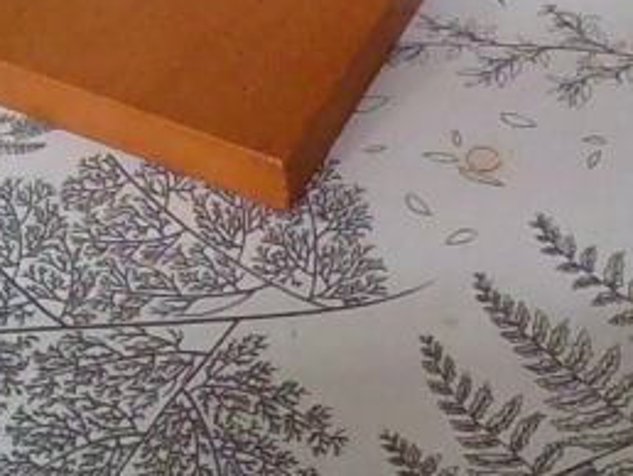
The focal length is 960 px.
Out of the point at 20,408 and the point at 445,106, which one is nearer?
the point at 20,408

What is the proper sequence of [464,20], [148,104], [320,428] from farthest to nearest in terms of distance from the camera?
[464,20] → [148,104] → [320,428]

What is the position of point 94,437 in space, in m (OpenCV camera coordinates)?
(-0.041, 0.037, 0.186)

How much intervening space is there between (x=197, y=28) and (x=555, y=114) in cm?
8.6

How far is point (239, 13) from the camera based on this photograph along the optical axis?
0.22 m

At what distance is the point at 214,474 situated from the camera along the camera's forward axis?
18.0 cm

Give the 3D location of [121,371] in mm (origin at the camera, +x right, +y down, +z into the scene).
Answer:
(-38, 26, 193)

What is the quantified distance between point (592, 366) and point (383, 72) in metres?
0.09

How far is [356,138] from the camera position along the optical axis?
22.2 centimetres

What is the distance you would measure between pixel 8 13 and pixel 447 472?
5.75 inches

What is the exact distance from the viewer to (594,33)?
23.6cm

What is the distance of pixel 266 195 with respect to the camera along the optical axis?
0.685 ft

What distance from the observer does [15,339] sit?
0.20 meters

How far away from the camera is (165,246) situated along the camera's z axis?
0.687 feet

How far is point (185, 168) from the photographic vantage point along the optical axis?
0.22 meters

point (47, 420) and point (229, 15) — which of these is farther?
point (229, 15)

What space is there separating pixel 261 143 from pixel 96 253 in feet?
0.14

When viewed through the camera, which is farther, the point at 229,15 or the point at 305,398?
the point at 229,15

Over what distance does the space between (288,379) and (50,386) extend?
0.05 metres

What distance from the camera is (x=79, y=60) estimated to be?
0.22m

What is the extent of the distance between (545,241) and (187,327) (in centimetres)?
7.6

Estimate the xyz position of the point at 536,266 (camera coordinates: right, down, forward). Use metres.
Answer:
(0.046, 0.006, 0.200)

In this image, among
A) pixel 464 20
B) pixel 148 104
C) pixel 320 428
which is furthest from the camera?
pixel 464 20
